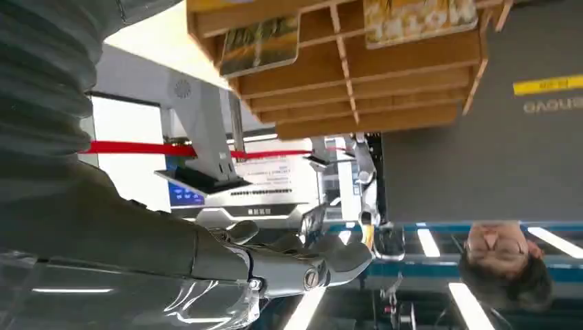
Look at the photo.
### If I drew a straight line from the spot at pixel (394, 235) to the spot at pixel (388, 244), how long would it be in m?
Best guess: 0.08 m.

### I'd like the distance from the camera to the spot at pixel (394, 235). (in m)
About 2.20 m from the camera.

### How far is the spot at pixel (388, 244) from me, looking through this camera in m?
That's 2.18 m.

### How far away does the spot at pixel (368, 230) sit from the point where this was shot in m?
It's 2.07 m away.

